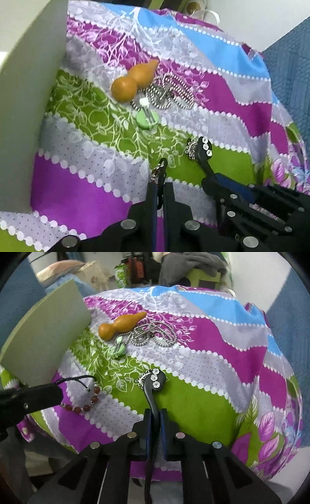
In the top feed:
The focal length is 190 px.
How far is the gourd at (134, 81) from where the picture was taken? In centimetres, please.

19.1

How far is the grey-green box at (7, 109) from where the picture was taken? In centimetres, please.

7.4

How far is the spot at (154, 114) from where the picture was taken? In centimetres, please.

20.4

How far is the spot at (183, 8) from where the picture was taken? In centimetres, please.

71.4

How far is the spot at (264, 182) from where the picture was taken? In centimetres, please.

22.8

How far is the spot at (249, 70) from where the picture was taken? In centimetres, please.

31.0

